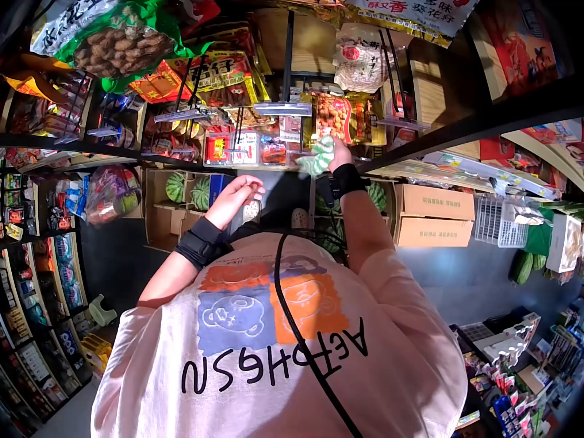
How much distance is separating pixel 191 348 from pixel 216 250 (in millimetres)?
252

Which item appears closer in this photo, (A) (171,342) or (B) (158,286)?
(A) (171,342)

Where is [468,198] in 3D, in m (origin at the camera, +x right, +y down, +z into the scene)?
(1.094, -0.132, 1.071)

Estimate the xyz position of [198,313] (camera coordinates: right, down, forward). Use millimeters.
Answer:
(-100, 102, 213)

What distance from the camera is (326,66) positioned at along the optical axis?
62.0 cm

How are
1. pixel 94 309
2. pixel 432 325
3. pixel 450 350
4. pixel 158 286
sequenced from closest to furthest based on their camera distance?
pixel 450 350, pixel 432 325, pixel 158 286, pixel 94 309

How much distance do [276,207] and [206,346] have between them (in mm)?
1248

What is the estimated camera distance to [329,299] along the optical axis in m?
0.228

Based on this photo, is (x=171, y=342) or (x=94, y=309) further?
(x=94, y=309)

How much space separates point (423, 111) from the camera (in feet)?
1.305

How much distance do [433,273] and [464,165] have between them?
121.9 centimetres

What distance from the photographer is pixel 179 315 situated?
210 millimetres

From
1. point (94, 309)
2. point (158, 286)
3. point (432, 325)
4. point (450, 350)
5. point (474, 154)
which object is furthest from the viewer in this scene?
point (94, 309)

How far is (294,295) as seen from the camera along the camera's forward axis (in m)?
0.232

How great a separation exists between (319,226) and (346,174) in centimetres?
90.8

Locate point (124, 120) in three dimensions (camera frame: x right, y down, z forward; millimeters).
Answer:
(-632, -383, 620)

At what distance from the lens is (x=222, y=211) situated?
40.0 centimetres

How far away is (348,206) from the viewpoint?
466 millimetres

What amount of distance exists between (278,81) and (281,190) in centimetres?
67.2

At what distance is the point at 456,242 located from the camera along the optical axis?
111.5 cm

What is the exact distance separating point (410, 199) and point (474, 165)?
50.0cm

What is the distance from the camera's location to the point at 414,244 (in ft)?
3.790
